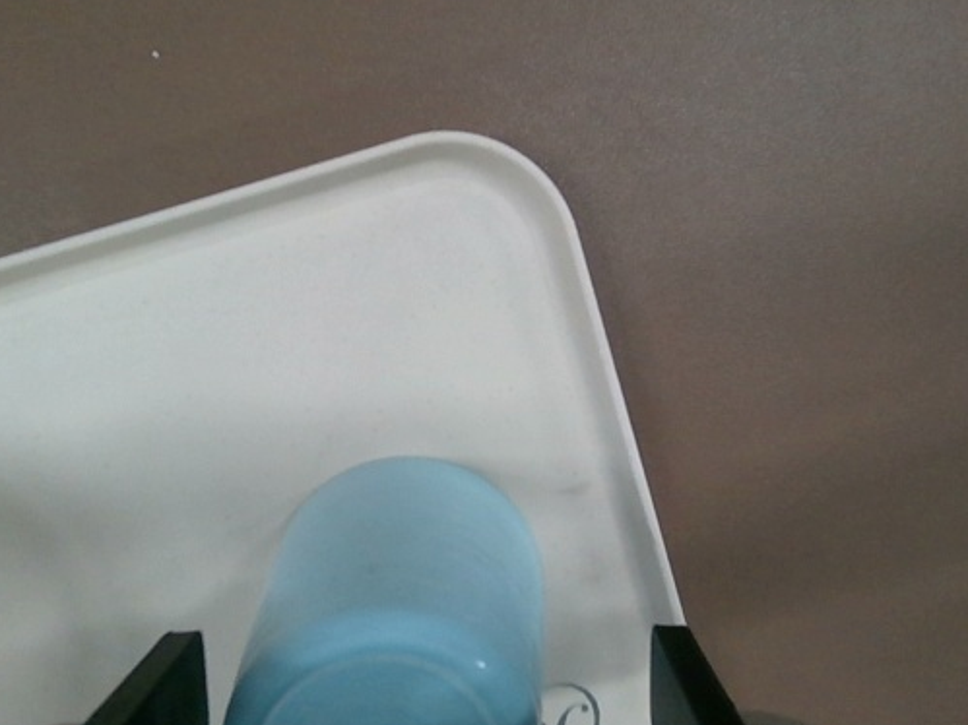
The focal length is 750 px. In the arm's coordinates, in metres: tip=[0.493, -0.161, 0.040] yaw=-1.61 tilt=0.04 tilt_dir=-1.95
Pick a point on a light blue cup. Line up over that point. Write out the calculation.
Light blue cup: pixel (390, 636)
Spot straight below the gripper: (432, 643)
Error right in the picture ~ -0.005 m
Error up in the picture ~ 0.020 m
Picture right, in the arm's axes = (cos(yaw), sin(yaw)) = (cos(-1.61), sin(-1.61)) = (-0.039, -0.999)
Picture up, in the arm's axes = (-sin(yaw), cos(yaw)) = (0.999, -0.039)
Move = error right * picture right + error up * picture up = -0.005 * (-0.039, -0.999) + 0.020 * (0.999, -0.039) = (0.020, 0.004) m
Goal = tip + move = (0.493, -0.161) + (0.020, 0.004) = (0.513, -0.157) m
Distance to move = sqrt(0.020**2 + 0.004**2) = 0.02040 m
Lined up before moving (within 0.02 m)? 0.02040 >= 0.02, so no
